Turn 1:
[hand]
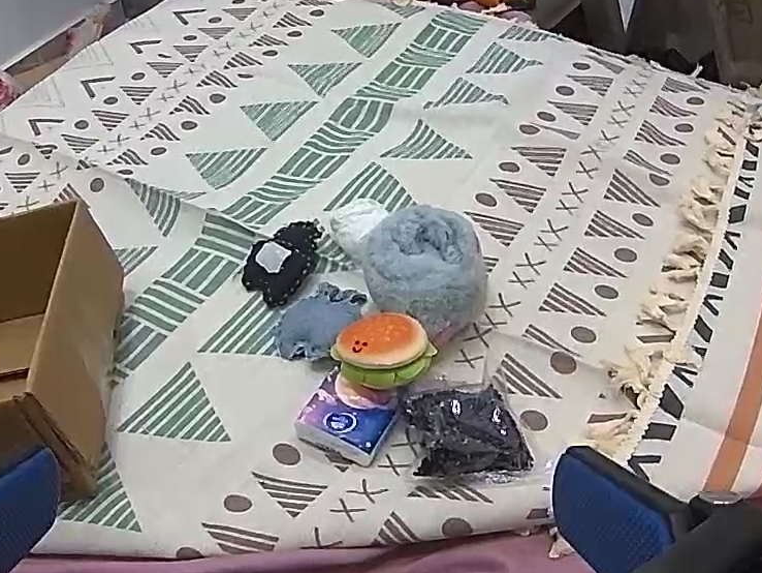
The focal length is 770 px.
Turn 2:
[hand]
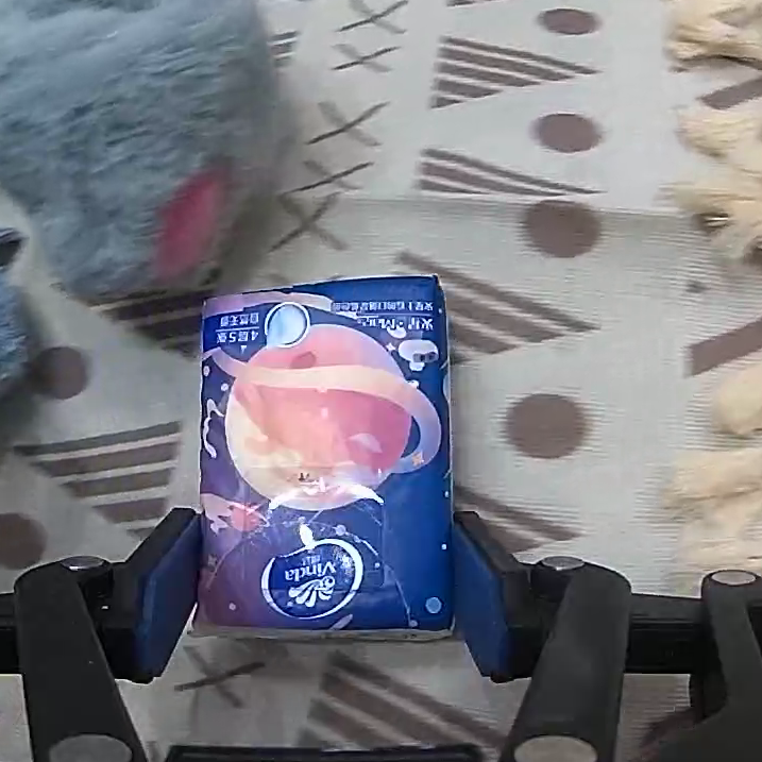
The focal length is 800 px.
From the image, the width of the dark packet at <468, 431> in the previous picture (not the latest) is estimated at 67 mm.
